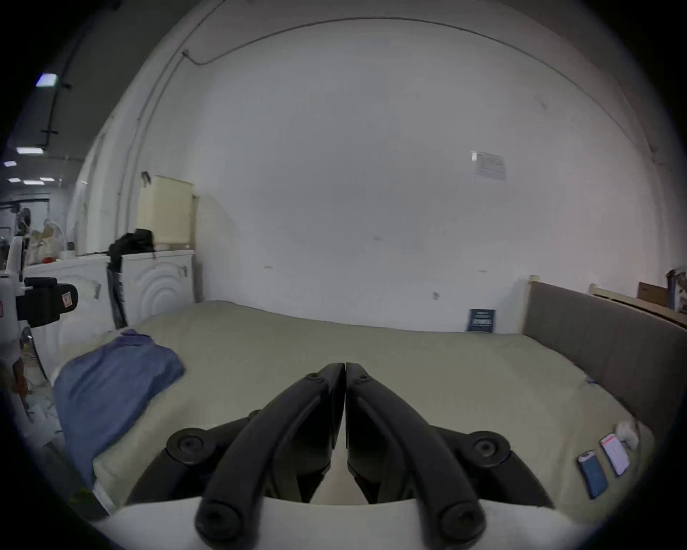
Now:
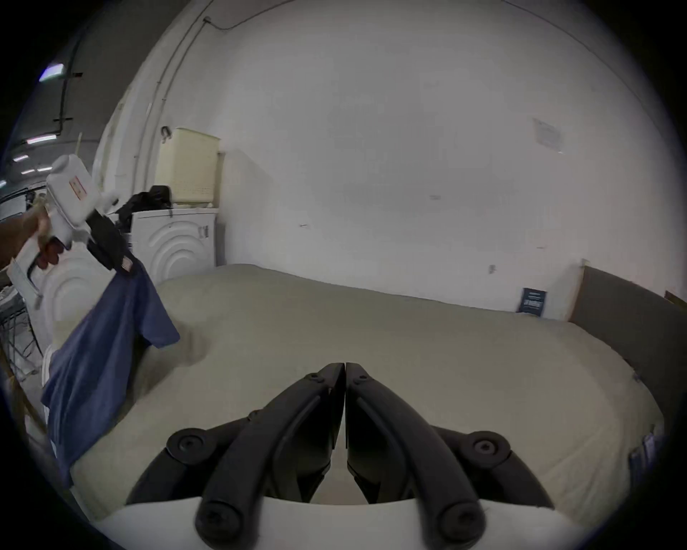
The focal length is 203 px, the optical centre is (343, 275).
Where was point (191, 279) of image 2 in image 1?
[175, 316]
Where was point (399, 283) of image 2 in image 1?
[352, 313]
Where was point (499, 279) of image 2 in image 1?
[444, 303]
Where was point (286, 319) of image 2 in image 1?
[252, 349]
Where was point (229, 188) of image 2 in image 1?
[204, 230]
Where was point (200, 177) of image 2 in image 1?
[178, 220]
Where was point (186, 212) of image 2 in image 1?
[167, 255]
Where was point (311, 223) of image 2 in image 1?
[275, 265]
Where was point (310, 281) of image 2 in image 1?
[275, 316]
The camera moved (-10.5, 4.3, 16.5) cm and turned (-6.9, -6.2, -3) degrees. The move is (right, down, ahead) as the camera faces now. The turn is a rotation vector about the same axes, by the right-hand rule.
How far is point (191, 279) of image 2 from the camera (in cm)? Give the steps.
In image 1: (175, 316)
Lens distortion: too large to triangulate
Depth ≈ 76.6 cm
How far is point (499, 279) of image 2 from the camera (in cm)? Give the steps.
In image 1: (444, 303)
Lens distortion: too large to triangulate
Depth ≈ 79.9 cm
